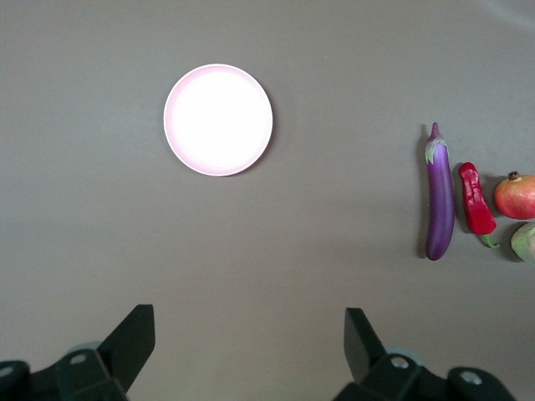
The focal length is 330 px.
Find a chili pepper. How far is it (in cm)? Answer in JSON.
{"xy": [480, 219], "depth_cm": 57.7}
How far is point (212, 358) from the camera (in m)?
0.666
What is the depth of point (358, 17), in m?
0.576
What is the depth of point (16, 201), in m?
0.643
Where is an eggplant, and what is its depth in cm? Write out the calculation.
Location: (440, 181)
Endpoints: (439, 132), (440, 257)
Size in the image = √((440 - 439)² + (257 - 132)²) = 125 px
Physical size ≈ 22.8 cm
Depth = focal length × physical size / size in the image = 330 × 22.8 / 125 = 60.2 cm
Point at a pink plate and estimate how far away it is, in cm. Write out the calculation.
Location: (218, 116)
Endpoints: (218, 64), (218, 175)
Size in the image = 175 - 64 = 111 px
Physical size ≈ 19.8 cm
Depth = focal length × physical size / size in the image = 330 × 19.8 / 111 = 58.9 cm
